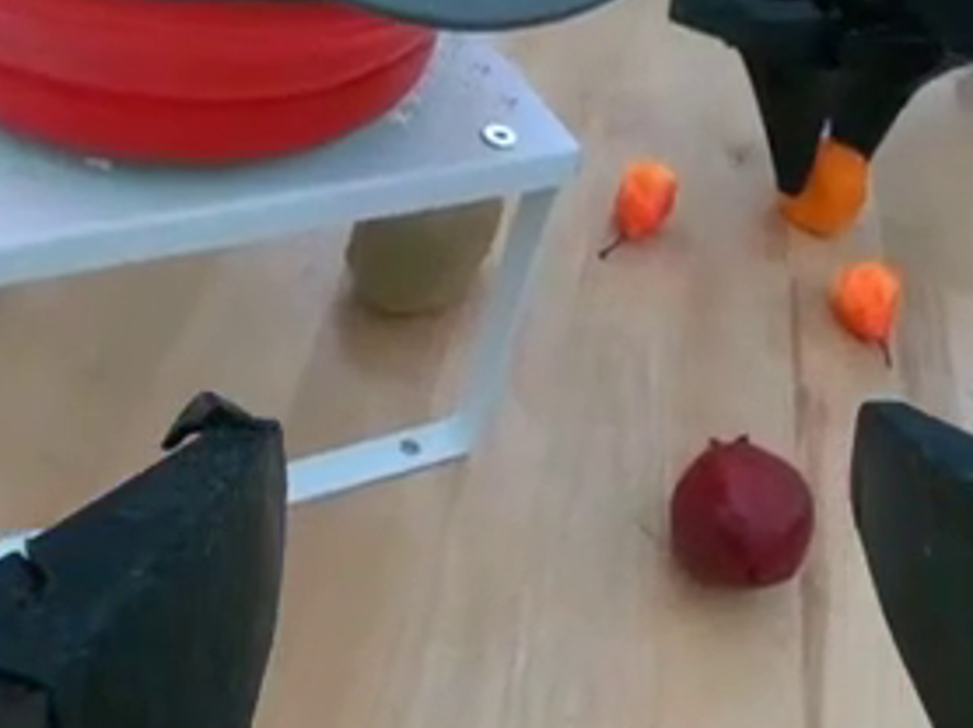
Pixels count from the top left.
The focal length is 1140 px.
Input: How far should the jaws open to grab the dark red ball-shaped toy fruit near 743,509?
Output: Approx. 4.4 centimetres.
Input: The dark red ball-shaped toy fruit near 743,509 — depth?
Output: Approx. 35.9 centimetres.
